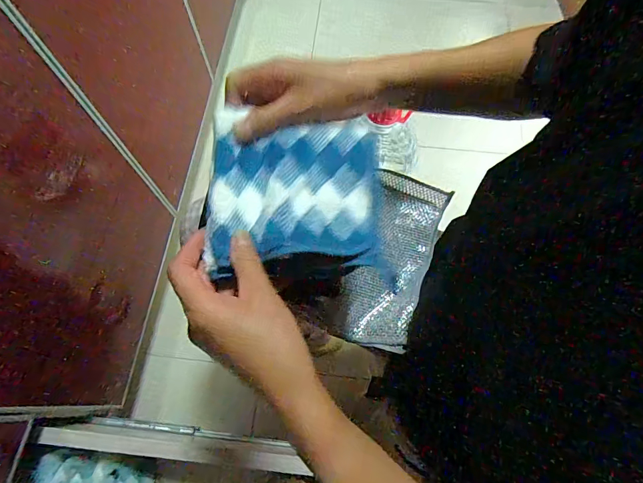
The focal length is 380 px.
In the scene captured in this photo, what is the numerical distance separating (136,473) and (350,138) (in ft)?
1.839

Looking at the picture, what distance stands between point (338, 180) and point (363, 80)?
8.9cm

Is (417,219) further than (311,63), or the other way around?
(417,219)

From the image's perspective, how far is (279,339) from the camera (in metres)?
0.260

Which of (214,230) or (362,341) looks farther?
(362,341)

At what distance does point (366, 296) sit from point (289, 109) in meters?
0.222

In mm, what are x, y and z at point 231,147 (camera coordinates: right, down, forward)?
(-76, -80, 318)

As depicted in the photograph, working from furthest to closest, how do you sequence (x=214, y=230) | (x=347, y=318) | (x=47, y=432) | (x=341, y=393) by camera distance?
(x=47, y=432)
(x=347, y=318)
(x=341, y=393)
(x=214, y=230)

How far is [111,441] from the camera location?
50.2cm

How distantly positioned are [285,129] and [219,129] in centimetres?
5.8

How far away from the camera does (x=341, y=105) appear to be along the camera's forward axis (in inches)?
12.78

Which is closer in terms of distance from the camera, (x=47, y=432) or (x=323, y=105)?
(x=323, y=105)

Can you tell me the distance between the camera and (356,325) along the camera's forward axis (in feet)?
1.372

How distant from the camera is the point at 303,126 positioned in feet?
1.058

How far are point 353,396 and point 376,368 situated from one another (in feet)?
0.122

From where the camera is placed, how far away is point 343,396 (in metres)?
0.375

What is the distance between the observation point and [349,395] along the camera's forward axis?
1.232ft

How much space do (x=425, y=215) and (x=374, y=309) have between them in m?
0.127

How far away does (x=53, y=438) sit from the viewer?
495 millimetres

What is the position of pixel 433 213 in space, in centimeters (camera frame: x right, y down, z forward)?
(13.2, -3.3, 44.5)

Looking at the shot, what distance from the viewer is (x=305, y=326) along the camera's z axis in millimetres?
414

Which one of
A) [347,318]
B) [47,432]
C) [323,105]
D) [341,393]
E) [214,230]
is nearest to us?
[214,230]

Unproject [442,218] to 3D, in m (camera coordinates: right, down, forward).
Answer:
(0.144, -0.027, 0.450)
